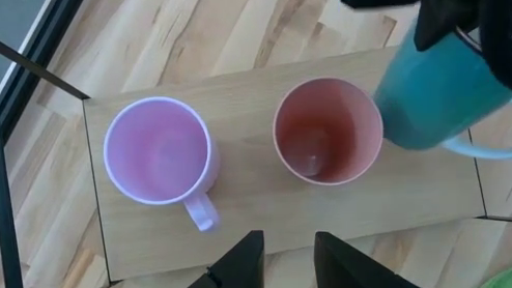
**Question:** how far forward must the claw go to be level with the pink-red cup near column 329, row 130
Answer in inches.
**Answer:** The pink-red cup near column 329, row 130: 9.8 in.

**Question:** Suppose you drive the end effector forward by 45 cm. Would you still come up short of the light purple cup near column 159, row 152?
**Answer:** Nope

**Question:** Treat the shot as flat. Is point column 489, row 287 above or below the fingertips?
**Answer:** Point column 489, row 287 appears below the fingertips in the shot.

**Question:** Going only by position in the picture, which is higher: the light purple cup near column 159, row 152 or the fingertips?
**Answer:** In the picture, the light purple cup near column 159, row 152 appears higher than the fingertips.

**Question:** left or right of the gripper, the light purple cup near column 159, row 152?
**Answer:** Left, that's it.

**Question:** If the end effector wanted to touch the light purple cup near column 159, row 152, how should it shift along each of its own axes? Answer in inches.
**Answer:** It's 4.6 in to the left, 1.3 in down and 9.7 in forward in the gripper's frame.

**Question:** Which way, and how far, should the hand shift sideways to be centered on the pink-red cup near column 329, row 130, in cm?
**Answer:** Roughly 6.0 cm to the right.

